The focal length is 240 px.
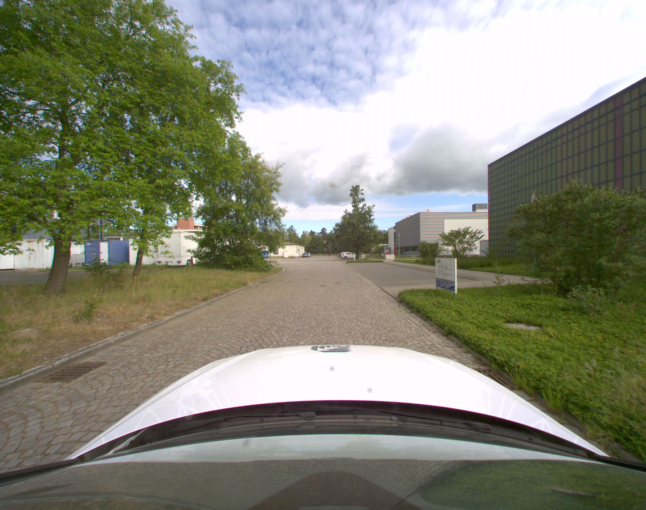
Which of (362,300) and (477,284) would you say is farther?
(477,284)

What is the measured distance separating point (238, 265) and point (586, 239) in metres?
15.7

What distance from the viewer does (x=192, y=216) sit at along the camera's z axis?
9.59 m

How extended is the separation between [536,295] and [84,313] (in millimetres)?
10642

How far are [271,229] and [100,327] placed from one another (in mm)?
12161

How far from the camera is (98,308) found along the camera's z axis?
199 inches

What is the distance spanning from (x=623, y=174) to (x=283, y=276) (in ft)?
69.3

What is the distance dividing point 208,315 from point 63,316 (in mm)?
2658

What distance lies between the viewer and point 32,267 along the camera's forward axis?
23670 mm

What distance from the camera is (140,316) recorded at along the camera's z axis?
213 inches

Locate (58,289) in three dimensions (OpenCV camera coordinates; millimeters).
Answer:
(-7467, 992, 6722)

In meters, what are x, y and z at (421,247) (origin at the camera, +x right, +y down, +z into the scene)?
(13.16, -0.80, 33.95)

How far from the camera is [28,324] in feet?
14.2

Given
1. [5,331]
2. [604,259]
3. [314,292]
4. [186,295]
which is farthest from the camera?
[314,292]

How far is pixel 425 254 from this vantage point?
3365 centimetres

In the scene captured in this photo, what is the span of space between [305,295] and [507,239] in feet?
24.4

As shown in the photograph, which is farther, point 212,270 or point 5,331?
point 212,270

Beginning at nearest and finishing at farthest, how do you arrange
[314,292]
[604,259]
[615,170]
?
[604,259], [314,292], [615,170]

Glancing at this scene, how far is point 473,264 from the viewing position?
1681 centimetres

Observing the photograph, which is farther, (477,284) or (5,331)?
(477,284)

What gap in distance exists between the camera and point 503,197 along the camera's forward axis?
77.2ft

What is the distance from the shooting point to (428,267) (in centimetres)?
2118

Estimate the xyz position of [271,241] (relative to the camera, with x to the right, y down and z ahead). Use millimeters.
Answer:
(-4295, -919, 18335)
